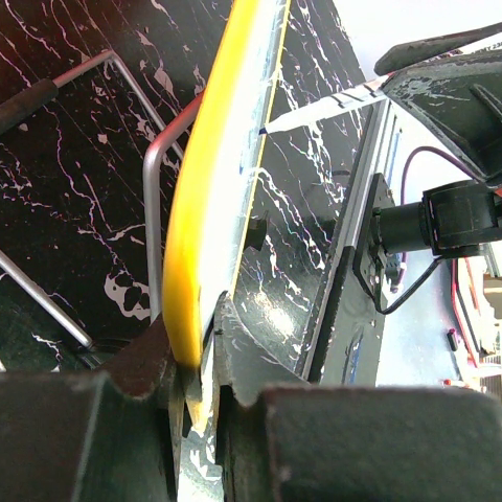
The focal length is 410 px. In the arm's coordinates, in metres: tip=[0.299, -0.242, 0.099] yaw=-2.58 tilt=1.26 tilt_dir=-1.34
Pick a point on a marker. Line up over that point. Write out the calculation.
Marker: pixel (368, 93)
Where the gripper would land: (68, 321)
Error right in the picture ≈ 0.064 m
Error up in the picture ≈ 0.103 m
Picture right, in the arm's axes = (cos(yaw), sin(yaw)) = (cos(-2.58), sin(-2.58)) = (-0.846, -0.533)
Picture up, in the arm's axes = (-sin(yaw), cos(yaw)) = (0.533, -0.846)
Move = error right × picture right + error up × picture up = 0.064 × (-0.846, -0.533) + 0.103 × (0.533, -0.846) = (0.001, -0.121) m
Target = tip + move = (0.299, -0.242) + (0.001, -0.121) = (0.300, -0.363) m
Distance to move = √(0.001² + (-0.121)²) = 0.121 m
Already lined up (within 0.02 m)? 0.121 ≥ 0.02, so no
